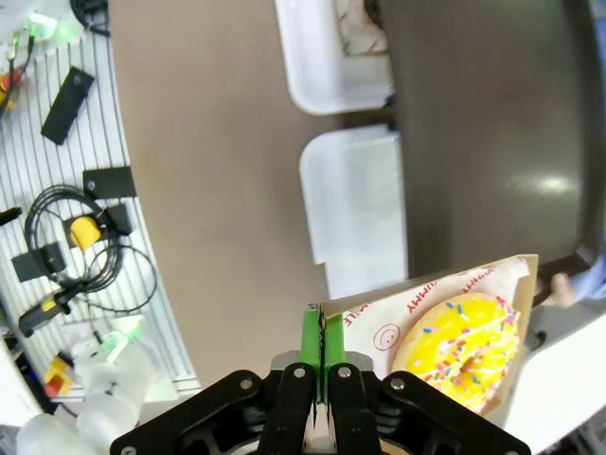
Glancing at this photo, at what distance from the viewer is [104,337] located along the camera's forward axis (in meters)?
0.63

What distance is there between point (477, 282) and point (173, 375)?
738 mm

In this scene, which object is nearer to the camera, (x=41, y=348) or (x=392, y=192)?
(x=392, y=192)

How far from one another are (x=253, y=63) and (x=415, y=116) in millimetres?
263

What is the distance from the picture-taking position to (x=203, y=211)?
0.48m

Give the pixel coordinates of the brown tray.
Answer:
[492,114]

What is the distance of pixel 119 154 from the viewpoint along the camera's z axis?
0.57 m

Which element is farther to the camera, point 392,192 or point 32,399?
point 32,399

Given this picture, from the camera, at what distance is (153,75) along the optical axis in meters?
0.41

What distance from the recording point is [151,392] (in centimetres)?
69.7

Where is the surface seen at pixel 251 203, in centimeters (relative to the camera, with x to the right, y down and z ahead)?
(-7.6, -4.7, 48.6)

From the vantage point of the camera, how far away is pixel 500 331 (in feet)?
0.53

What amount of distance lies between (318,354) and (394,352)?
65 millimetres

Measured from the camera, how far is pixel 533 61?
290 millimetres

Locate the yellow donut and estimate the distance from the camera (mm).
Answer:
(462, 352), 158 mm

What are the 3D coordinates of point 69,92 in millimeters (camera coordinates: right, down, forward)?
(-447, -273, 503)

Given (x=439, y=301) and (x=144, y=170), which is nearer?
(x=439, y=301)

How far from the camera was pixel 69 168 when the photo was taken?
1.835 feet

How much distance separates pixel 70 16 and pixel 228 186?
1.617ft
